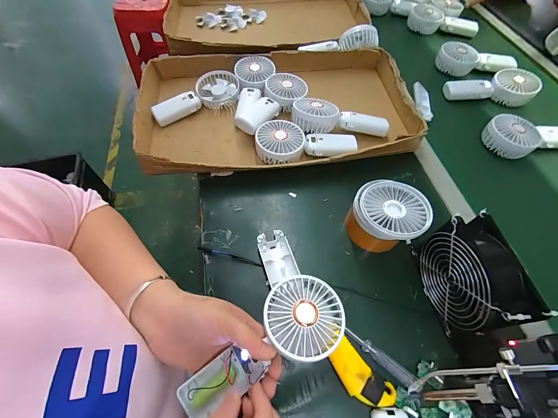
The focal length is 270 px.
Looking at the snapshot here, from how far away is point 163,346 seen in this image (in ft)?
0.877

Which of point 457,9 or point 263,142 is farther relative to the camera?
point 457,9

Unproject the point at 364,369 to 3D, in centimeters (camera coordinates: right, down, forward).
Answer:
(9.9, 18.6, 31.8)

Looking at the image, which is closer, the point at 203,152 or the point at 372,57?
the point at 203,152

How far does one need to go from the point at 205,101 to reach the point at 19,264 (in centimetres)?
43.9

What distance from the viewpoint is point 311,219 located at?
0.441 meters

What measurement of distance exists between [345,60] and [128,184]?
1592mm

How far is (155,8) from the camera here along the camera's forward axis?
1.319 meters

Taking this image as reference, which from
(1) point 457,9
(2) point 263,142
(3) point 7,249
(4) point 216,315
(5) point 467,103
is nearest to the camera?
(3) point 7,249

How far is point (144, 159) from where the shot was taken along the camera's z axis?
17.06 inches

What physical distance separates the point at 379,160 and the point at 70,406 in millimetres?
510

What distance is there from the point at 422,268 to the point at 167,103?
53.3 centimetres

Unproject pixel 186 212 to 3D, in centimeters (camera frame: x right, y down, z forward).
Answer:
(-45.0, 1.2, 130.0)

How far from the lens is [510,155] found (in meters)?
0.495

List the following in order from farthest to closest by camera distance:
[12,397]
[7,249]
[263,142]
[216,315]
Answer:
1. [263,142]
2. [216,315]
3. [7,249]
4. [12,397]

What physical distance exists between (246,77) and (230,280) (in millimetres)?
420

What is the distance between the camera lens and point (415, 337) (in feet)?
1.163

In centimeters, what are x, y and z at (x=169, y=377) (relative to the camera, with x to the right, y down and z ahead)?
(-11.3, 17.2, 27.9)

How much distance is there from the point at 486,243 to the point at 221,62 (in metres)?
0.591

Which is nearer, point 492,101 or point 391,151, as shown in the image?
point 391,151

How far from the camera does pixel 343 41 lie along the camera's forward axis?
0.607m

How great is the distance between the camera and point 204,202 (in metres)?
0.457

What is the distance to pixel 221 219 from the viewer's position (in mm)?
438
